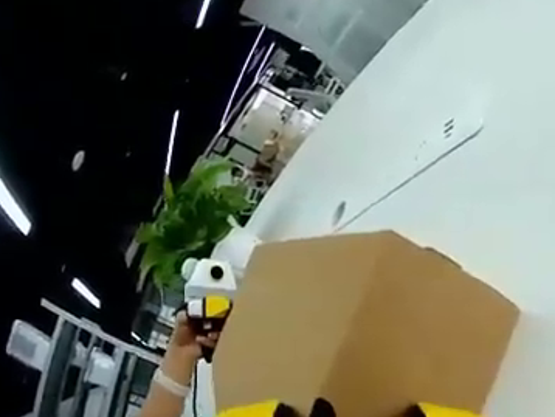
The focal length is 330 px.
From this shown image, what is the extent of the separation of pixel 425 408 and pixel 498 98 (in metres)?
0.255

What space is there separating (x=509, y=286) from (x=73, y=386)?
4267 mm

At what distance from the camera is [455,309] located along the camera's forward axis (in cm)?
10.7

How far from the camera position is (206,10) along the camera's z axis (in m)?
3.816

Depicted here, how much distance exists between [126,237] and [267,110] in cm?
316.8

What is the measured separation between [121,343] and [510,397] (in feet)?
7.898

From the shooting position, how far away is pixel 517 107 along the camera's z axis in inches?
7.68

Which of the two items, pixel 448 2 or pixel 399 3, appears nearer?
pixel 448 2

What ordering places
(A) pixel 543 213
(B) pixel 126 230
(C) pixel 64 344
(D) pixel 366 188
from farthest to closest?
(B) pixel 126 230
(C) pixel 64 344
(D) pixel 366 188
(A) pixel 543 213

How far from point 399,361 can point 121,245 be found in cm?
522.9

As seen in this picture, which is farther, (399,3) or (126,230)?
(126,230)

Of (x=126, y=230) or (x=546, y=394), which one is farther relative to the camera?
(x=126, y=230)

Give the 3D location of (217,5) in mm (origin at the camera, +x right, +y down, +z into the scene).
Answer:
(-982, -2940, 3992)

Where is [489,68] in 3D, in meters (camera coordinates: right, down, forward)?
(0.199, -0.150, 0.254)

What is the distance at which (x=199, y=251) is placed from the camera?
778mm

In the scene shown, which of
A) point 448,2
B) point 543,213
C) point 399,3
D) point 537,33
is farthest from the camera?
point 399,3

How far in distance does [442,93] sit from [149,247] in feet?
2.328

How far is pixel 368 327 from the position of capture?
0.327 feet

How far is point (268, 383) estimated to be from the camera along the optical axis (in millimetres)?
131

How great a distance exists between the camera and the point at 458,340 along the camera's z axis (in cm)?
10.6

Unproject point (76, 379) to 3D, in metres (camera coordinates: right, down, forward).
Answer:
(-2.458, 1.794, 2.880)

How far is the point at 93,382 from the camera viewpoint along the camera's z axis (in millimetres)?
2015

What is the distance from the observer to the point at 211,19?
13.568 ft
